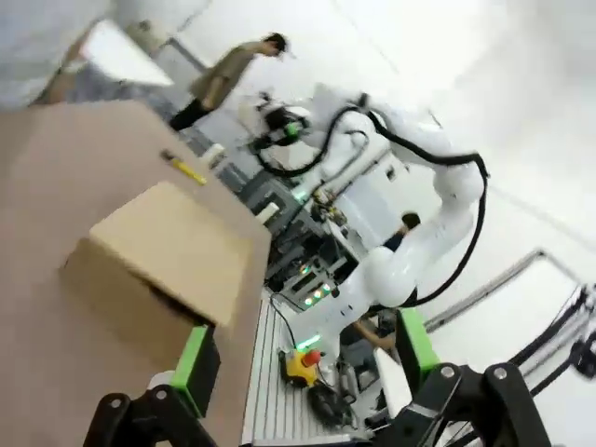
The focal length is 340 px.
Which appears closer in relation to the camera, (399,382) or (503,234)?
(399,382)

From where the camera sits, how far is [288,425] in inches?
26.94

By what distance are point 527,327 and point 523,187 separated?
1790mm

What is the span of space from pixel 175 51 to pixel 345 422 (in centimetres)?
349.5

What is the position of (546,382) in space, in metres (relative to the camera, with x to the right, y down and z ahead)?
(0.694, 0.431, 0.695)

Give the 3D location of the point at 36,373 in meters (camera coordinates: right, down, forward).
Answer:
(-0.238, 0.131, 0.218)

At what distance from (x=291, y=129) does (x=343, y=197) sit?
2.19 metres

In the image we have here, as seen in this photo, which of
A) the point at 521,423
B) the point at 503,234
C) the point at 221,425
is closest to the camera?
the point at 521,423

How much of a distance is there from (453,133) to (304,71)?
79.45 inches

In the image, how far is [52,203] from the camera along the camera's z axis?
0.37m

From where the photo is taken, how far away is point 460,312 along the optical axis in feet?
8.85

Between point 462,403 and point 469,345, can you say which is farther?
point 469,345

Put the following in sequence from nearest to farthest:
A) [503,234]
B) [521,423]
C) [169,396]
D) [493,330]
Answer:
1. [521,423]
2. [169,396]
3. [493,330]
4. [503,234]

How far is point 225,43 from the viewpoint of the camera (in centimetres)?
342.7

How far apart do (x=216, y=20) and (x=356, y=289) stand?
367.7cm

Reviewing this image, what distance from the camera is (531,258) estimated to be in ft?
8.21

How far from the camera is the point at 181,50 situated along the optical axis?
2862mm

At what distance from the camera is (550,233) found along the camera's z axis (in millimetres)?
2507

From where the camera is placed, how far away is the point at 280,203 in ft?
8.41

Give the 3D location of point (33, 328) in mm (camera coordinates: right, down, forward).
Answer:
(-259, 97, 247)

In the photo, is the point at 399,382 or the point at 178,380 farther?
the point at 399,382

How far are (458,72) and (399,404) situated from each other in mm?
3928

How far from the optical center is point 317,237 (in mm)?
2742
